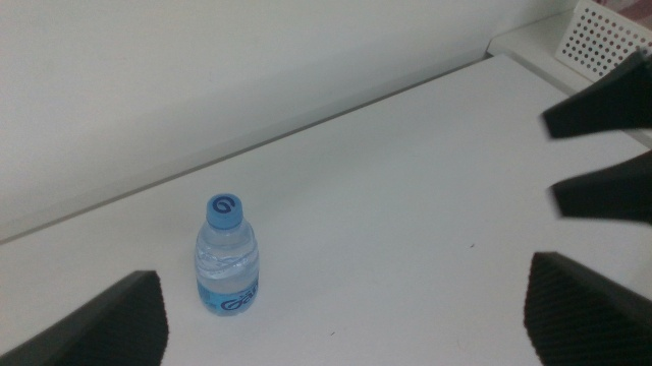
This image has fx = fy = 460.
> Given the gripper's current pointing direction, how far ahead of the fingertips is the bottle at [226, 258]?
29.3 cm.
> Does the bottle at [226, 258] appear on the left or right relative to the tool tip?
Left.
